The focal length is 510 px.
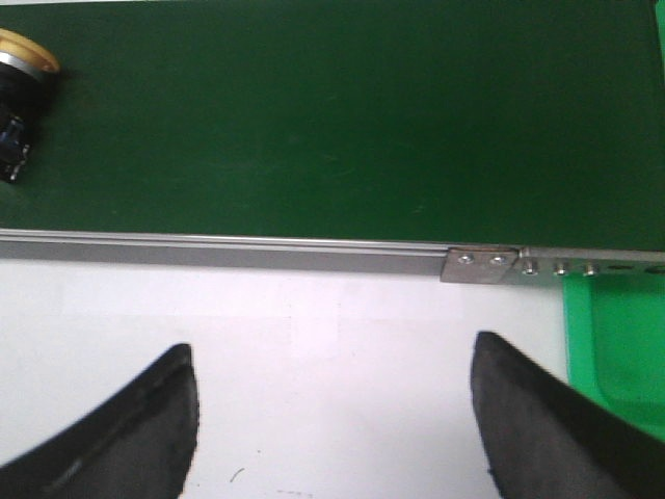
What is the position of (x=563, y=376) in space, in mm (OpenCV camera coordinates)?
(135, 80, 297)

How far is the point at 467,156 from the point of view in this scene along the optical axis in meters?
0.269

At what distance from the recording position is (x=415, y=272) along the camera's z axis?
0.320 meters

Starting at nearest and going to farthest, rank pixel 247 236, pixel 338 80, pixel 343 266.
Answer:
pixel 247 236
pixel 338 80
pixel 343 266

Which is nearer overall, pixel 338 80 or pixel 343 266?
pixel 338 80

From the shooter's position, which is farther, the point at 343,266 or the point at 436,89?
the point at 343,266

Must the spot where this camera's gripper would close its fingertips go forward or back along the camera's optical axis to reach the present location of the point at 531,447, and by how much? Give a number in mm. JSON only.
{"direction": "back", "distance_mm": 28}

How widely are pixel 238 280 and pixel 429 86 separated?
16.9 centimetres

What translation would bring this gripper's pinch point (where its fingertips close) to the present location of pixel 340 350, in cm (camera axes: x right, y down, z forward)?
(0.4, 3.8, 19.9)

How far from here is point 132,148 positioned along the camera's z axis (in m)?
0.292

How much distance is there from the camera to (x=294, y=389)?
311mm

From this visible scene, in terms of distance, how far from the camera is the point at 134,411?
0.085 metres

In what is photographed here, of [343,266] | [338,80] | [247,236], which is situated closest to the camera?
[247,236]

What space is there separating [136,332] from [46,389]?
6.6 centimetres

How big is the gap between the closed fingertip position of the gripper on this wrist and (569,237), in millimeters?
178

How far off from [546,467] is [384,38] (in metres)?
0.260

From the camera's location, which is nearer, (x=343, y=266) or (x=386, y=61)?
(x=386, y=61)

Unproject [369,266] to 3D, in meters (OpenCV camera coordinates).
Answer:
(0.025, 0.018, 0.319)

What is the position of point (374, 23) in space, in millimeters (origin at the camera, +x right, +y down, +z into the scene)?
(26, -124, 299)

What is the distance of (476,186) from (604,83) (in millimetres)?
89

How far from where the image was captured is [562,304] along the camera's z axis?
0.934 feet

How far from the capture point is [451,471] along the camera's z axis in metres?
0.289

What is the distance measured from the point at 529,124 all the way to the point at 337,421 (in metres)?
0.198

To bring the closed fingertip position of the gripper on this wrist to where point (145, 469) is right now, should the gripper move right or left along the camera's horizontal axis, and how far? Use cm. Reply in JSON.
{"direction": "left", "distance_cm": 3.4}

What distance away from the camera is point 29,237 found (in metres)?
0.295

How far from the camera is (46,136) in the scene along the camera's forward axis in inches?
11.87
